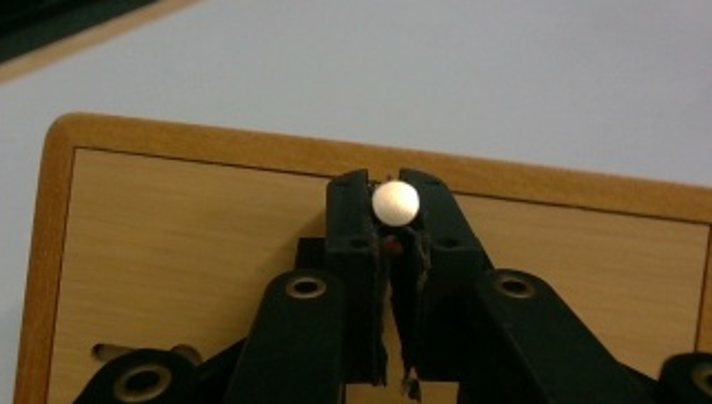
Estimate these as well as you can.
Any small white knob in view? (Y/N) Y
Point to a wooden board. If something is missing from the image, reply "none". x=187, y=251
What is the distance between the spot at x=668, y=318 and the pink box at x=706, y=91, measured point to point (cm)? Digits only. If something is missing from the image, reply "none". none
